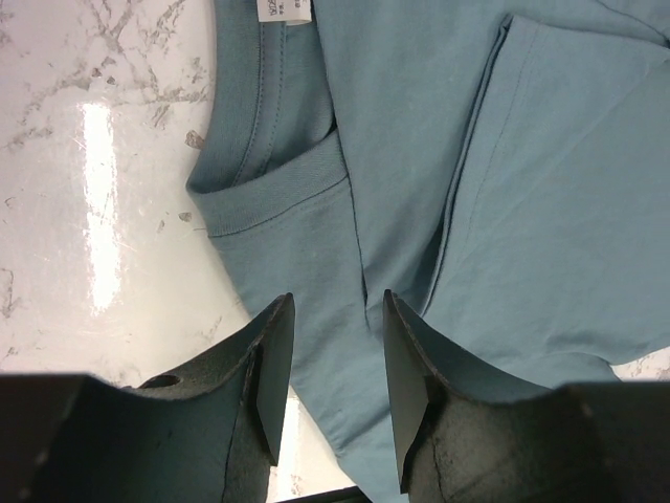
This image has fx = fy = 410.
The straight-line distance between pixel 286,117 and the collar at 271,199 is 37 mm.
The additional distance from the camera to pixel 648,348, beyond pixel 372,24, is 157 mm.
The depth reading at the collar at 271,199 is 188 mm.
